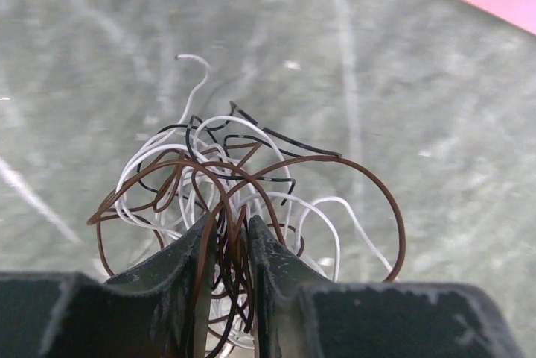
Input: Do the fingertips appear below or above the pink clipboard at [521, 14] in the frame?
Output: Below
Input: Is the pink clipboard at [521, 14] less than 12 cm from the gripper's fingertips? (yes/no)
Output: No
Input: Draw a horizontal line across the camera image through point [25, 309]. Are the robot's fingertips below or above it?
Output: Above
